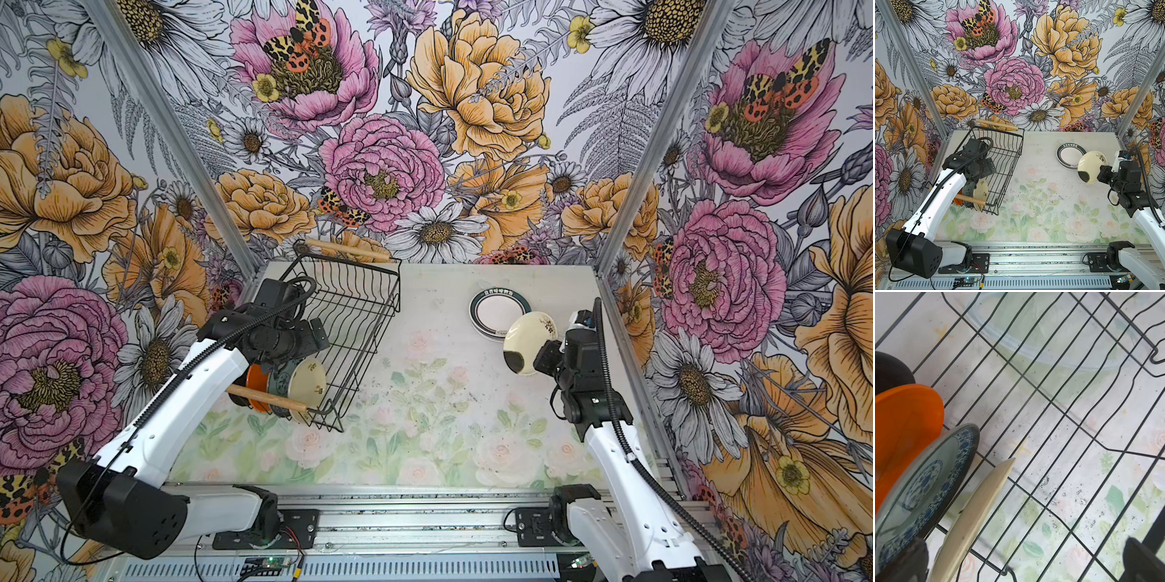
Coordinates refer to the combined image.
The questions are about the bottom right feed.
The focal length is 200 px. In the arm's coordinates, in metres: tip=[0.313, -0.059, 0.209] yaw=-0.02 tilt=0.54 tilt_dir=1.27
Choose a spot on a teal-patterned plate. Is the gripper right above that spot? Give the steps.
Teal-patterned plate: at (925, 490)
Spot straight below the gripper: (1002, 484)
Offset right in the picture ≈ -0.082 m
Offset up in the picture ≈ 0.006 m (measured in the arm's xy plane; from this camera angle, the point appears below the landing spot)
Picture right, in the arm's axes = (cos(yaw), sin(yaw)) = (cos(-0.02), sin(-0.02)) = (1.000, -0.020)
Picture up, in the arm's axes = (-sin(yaw), cos(yaw)) = (0.020, 1.000)
Move = offset right * picture right + offset up * picture up = -0.082 * (1.000, -0.020) + 0.006 * (0.020, 1.000) = (-0.082, 0.008) m
Goal = tip + move = (0.313, -0.059) + (-0.082, 0.008) = (0.231, -0.051) m
Distance to move = sqrt((-0.082)^2 + 0.008^2) = 0.082 m
Lined up (within 0.02 m)? 0.082 >= 0.02, so no
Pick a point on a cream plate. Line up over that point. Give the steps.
Cream plate: at (971, 525)
Spot straight below the gripper: (1002, 484)
Offset right in the picture ≈ -0.030 m
Offset up in the picture ≈ -0.005 m
Picture right, in the arm's axes = (cos(yaw), sin(yaw)) = (cos(-0.02), sin(-0.02)) = (1.000, -0.020)
Picture up, in the arm's axes = (-sin(yaw), cos(yaw)) = (0.020, 1.000)
Move = offset right * picture right + offset up * picture up = -0.030 * (1.000, -0.020) + (-0.005) * (0.020, 1.000) = (-0.030, -0.004) m
Goal = tip + move = (0.313, -0.059) + (-0.030, -0.004) = (0.283, -0.063) m
Distance to move = sqrt((-0.030)^2 + (-0.004)^2) = 0.030 m
Lined up to begin with (within 0.02 m)? 0.030 >= 0.02, so no
